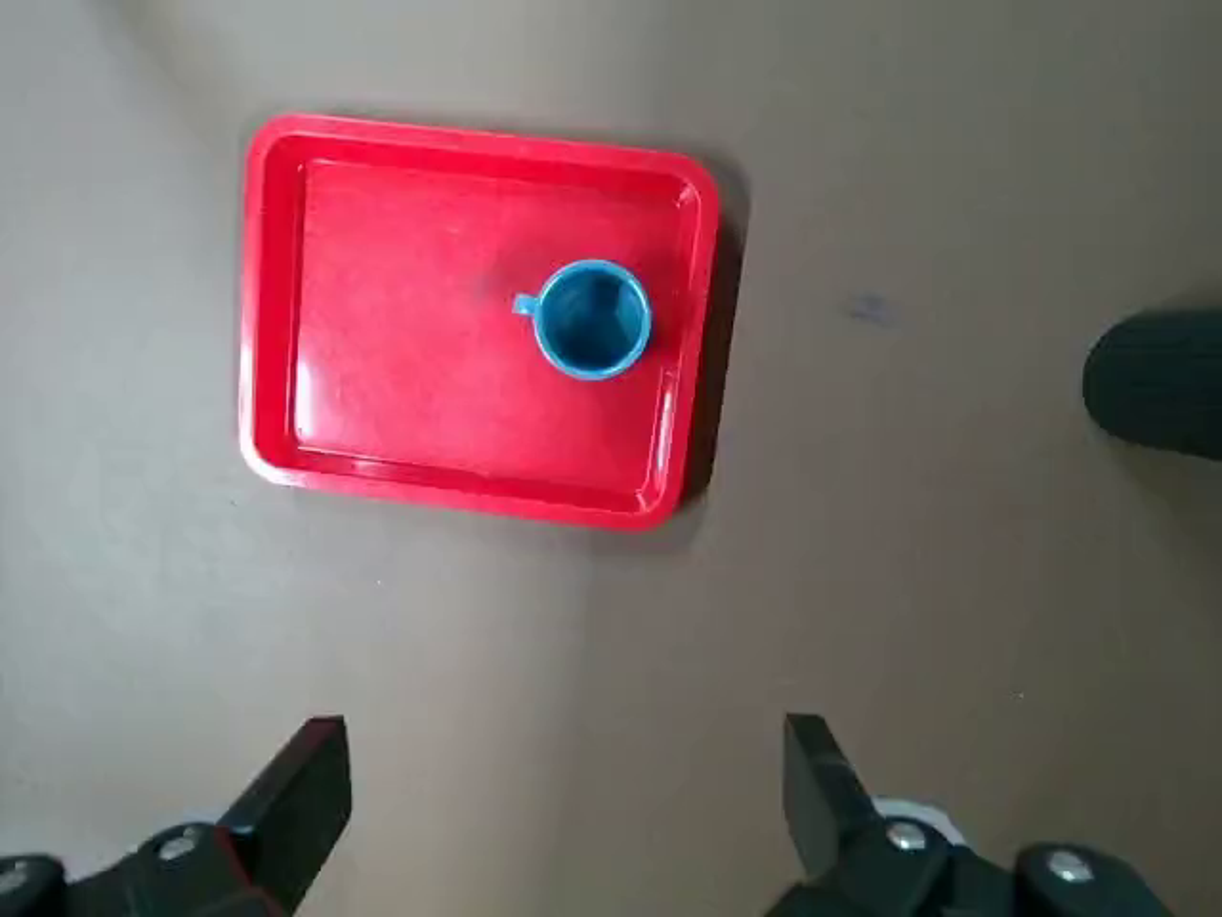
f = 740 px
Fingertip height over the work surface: 41.2 cm.
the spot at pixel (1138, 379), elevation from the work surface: 6.0 cm.
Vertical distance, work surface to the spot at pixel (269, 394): 1.5 cm.
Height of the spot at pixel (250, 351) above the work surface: 2.7 cm.
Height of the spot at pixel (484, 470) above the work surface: 0.0 cm.
